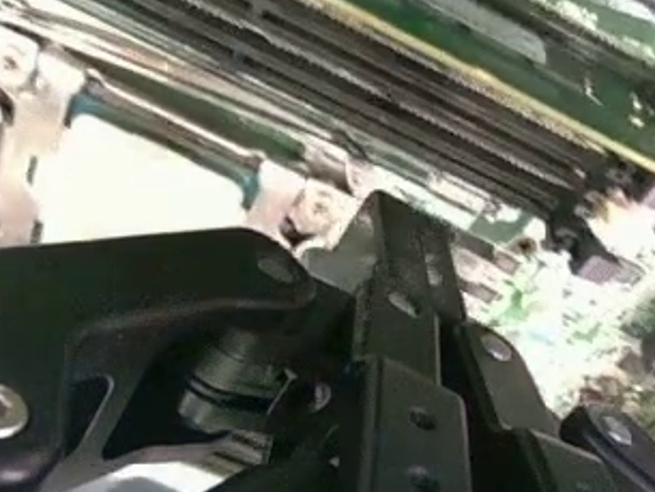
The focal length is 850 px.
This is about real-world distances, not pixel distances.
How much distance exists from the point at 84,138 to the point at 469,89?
8.0cm

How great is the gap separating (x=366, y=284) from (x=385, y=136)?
0.055 m

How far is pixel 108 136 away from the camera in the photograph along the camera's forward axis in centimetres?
17.9

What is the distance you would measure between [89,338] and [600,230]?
10.9 cm

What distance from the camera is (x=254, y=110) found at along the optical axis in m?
0.177

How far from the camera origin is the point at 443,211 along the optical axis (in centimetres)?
18.7

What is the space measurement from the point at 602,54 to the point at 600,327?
7.2 cm

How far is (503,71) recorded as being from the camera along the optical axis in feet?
0.436

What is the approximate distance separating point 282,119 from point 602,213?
2.62 inches

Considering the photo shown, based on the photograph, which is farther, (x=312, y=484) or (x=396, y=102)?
(x=396, y=102)

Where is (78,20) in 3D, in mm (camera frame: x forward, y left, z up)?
(171, 49, 45)

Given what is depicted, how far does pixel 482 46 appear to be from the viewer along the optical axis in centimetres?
13.5

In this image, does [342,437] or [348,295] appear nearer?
[342,437]

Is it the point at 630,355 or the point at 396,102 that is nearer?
the point at 396,102

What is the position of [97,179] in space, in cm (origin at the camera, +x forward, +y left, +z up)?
(18.7, 5.0, 1.4)

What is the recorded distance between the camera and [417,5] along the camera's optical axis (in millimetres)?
135

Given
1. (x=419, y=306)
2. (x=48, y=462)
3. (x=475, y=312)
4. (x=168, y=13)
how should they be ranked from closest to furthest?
1. (x=48, y=462)
2. (x=419, y=306)
3. (x=168, y=13)
4. (x=475, y=312)

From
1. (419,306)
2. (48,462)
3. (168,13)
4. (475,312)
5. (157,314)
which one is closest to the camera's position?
(48,462)

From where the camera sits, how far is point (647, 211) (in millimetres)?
162

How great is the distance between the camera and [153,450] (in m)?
0.105

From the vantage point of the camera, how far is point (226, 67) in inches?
6.77

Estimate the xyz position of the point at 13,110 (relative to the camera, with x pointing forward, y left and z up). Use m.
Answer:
(0.184, 0.067, 0.029)
